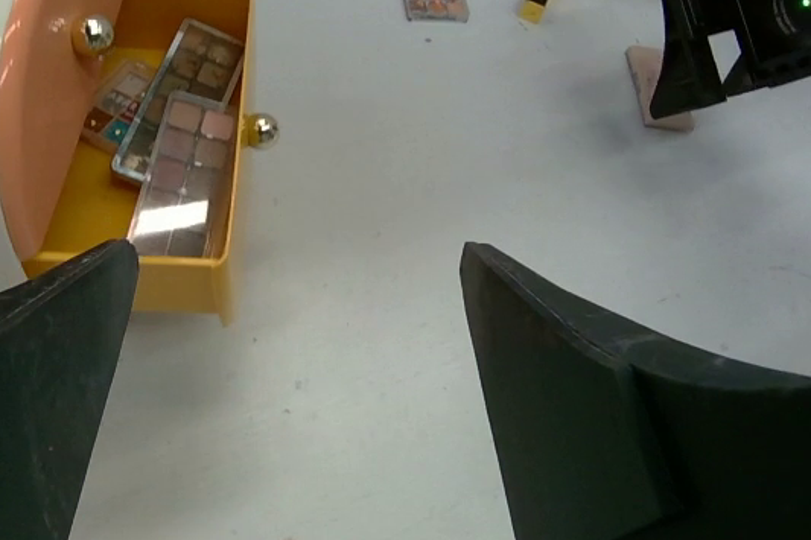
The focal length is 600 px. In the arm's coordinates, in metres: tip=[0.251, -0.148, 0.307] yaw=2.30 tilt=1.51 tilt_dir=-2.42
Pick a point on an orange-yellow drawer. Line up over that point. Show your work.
Orange-yellow drawer: pixel (93, 213)
Spot straight below the gripper: (266, 475)
Gap right in the image ≈ -0.116 m
Gap up in the image ≈ 0.128 m
Image right, in the arm's axes = (cos(yaw), sin(yaw)) = (cos(2.30), sin(2.30)) = (-0.666, 0.746)
Image up, in the arm's axes = (-sin(yaw), cos(yaw)) = (-0.746, -0.666)
Move = gap right × image right + gap up × image up = -0.116 × (-0.666, 0.746) + 0.128 × (-0.746, -0.666) = (-0.018, -0.172) m
Target = tip + move = (0.251, -0.148) + (-0.018, -0.172) = (0.233, -0.320) m
Distance to move = √((-0.018)² + (-0.172)²) = 0.173 m
Lined up to begin with (within 0.02 m)? 0.173 ≥ 0.02, so no
